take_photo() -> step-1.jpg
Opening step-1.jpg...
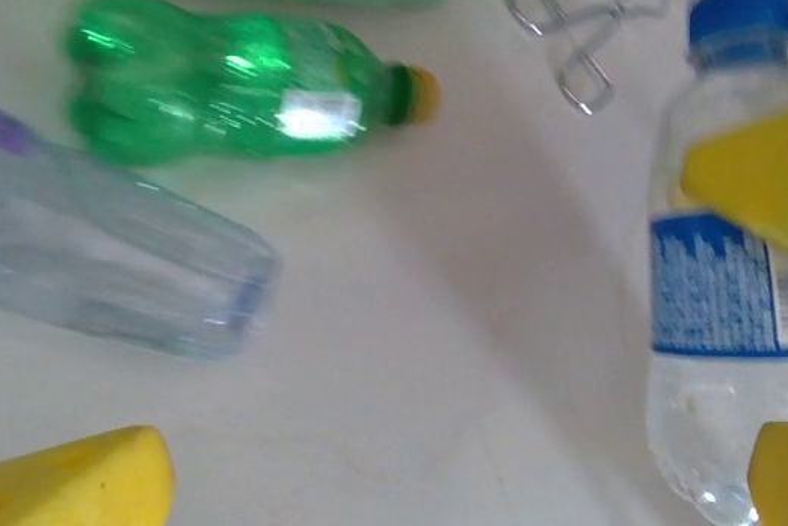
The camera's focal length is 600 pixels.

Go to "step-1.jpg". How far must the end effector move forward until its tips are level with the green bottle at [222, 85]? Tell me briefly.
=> About 0.145 meters.
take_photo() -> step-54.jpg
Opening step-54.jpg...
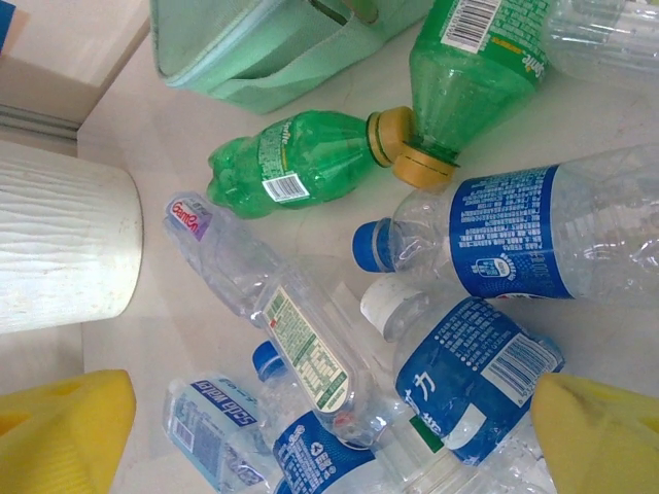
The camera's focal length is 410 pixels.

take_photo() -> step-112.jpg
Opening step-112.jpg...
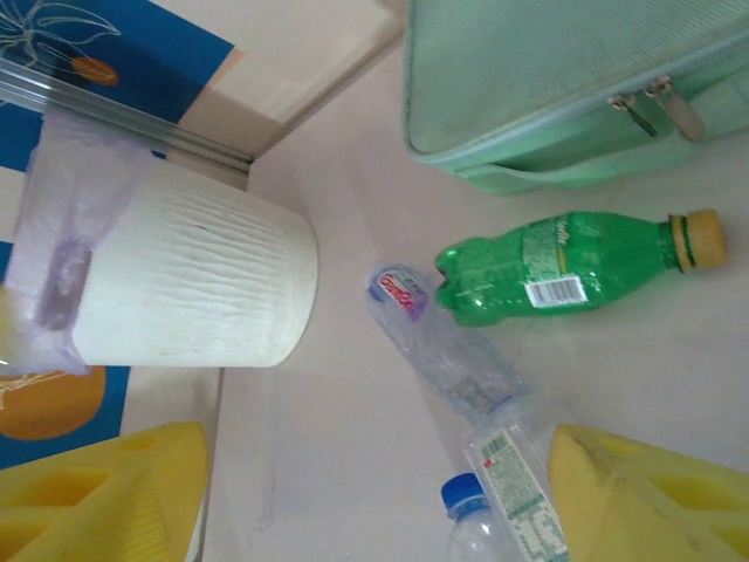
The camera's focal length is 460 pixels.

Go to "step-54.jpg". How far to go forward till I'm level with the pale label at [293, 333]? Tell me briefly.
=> The pale label at [293, 333]: 0.118 meters.
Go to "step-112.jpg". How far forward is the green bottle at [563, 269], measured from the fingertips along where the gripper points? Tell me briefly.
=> That'd be 0.162 meters.
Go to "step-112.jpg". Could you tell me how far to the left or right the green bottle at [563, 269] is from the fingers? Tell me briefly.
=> Looks like 0.103 meters right.
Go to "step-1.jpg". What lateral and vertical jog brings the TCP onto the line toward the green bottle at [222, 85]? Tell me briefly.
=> Move 0.084 meters left and 0.028 meters up.
